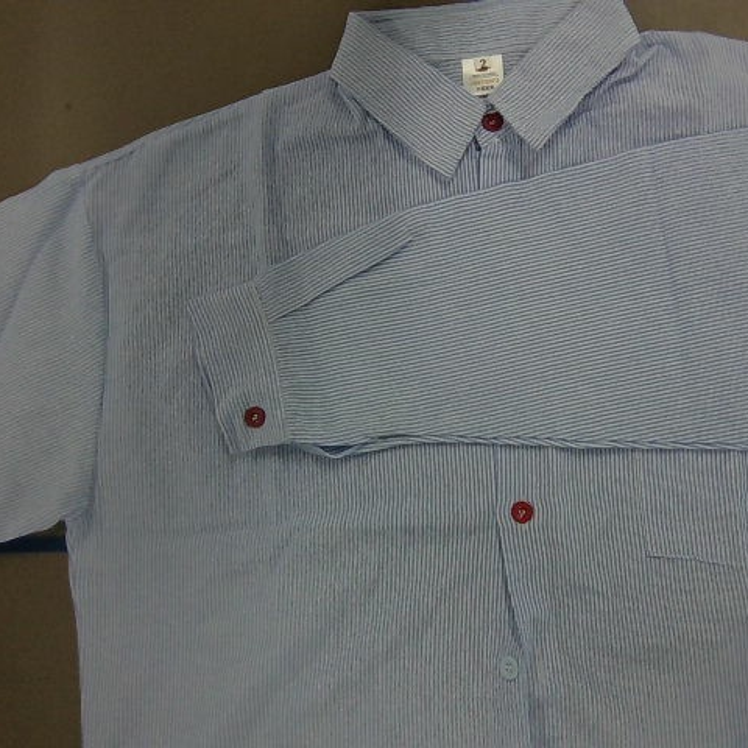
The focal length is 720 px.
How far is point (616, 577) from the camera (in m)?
0.416
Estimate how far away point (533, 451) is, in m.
0.426
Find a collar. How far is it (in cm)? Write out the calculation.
Location: (577, 39)
Edge pixels: (355, 98), (605, 76)
Apparent size = sqrt((605 - 355)^2 + (98 - 76)^2) = 251 px
Real size: about 15.4 cm
Depth = focal length * real size / apparent size = 720 * 15.4 / 251 = 44.2 cm
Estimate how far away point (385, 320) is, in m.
0.443
